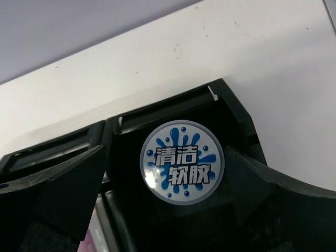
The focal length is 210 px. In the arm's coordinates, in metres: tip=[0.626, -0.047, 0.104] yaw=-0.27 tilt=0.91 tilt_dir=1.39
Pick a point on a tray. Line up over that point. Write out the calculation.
Tray: pixel (163, 107)
Going straight down, the gripper lands at: (165, 150)
Error right in the picture ~ -0.008 m
Error up in the picture ~ 0.035 m
Picture right, in the arm's axes = (cos(yaw), sin(yaw)) = (cos(-0.27), sin(-0.27)) = (0.964, -0.267)
Picture up, in the arm's axes = (-sin(yaw), cos(yaw)) = (0.267, 0.964)
Move = error right * picture right + error up * picture up = -0.008 * (0.964, -0.267) + 0.035 * (0.267, 0.964) = (0.002, 0.036) m
Target = tip + move = (0.626, -0.047) + (0.002, 0.036) = (0.628, -0.011) m
Length of the move = sqrt(0.002**2 + 0.036**2) = 0.036 m
Lined up before the move (within 0.02 m)? 0.036 >= 0.02, so no
